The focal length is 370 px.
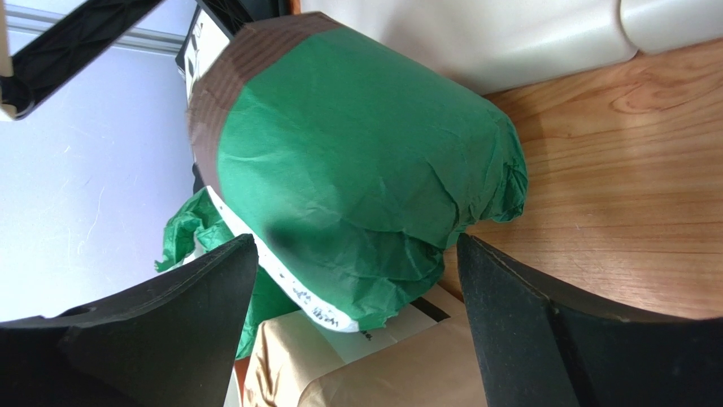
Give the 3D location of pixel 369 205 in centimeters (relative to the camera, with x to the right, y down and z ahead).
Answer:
(0.4, 0.1, 11.6)

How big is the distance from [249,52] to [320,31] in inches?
1.25

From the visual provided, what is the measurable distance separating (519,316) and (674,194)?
97 mm

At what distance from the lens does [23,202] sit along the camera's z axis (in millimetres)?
583

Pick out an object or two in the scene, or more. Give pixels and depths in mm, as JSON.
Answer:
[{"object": "tilted green roll", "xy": [365, 178], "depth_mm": 118}, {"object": "tan roll", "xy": [382, 365], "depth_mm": 162}]

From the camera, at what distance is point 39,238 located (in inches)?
23.16

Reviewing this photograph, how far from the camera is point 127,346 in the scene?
0.069 m

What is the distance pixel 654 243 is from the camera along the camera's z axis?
141mm

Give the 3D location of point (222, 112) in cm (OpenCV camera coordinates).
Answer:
(-5.6, -3.7, 15.0)

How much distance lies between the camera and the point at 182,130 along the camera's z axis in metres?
0.747

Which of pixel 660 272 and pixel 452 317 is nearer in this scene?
pixel 660 272

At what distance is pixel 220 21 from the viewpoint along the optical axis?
27.2 centimetres

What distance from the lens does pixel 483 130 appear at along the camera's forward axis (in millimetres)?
133

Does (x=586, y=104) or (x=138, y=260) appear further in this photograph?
(x=138, y=260)

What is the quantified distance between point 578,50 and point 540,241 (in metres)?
0.088

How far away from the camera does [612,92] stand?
149 millimetres

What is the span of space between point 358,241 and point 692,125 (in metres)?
0.128

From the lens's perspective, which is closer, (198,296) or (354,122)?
(198,296)
